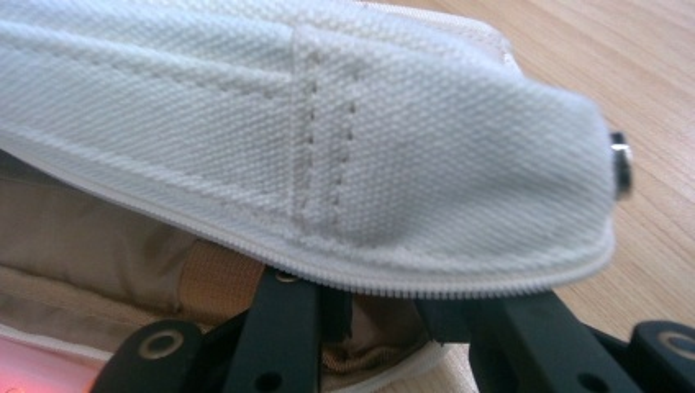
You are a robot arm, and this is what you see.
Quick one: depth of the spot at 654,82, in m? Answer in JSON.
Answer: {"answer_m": 0.147}
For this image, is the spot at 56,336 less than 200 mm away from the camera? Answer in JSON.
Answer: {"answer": true}
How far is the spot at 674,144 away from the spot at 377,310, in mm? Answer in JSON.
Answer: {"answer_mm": 134}
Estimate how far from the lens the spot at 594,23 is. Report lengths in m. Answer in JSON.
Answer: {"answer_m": 0.164}
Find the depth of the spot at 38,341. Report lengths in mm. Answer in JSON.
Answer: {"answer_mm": 105}
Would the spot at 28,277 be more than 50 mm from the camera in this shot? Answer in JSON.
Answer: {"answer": true}
